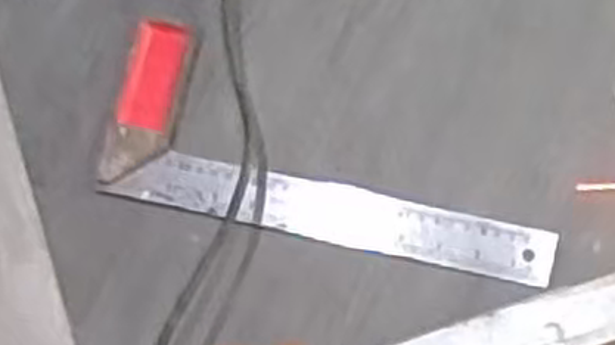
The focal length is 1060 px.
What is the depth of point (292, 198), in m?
0.706
